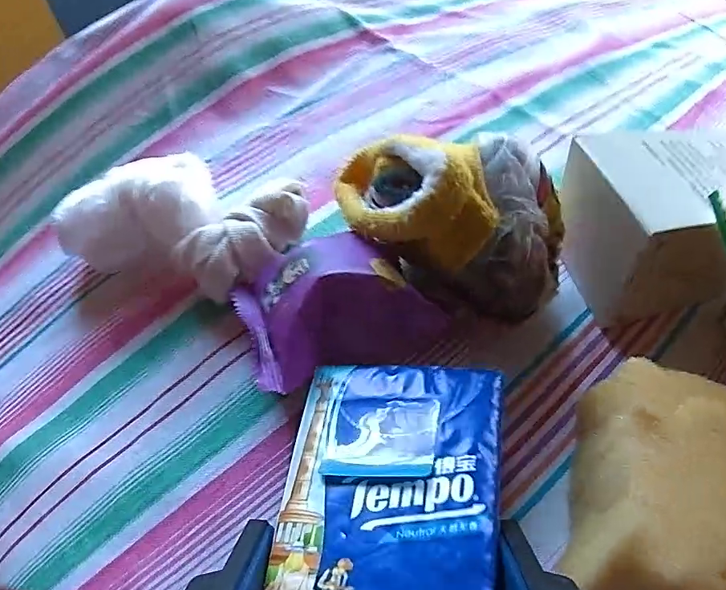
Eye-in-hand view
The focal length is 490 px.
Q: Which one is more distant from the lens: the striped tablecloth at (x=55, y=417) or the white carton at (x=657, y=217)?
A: The farther one is the striped tablecloth.
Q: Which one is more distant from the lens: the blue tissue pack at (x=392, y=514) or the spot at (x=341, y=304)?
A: The farther one is the spot at (x=341, y=304).
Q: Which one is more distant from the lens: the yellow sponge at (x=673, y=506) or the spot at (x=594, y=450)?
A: The farther one is the spot at (x=594, y=450).
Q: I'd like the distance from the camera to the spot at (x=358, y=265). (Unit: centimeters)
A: It's 14.0 cm away.
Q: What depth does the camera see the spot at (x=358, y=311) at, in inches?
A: Close to 5.5 in.
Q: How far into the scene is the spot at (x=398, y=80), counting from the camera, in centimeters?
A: That's 26.6 cm.
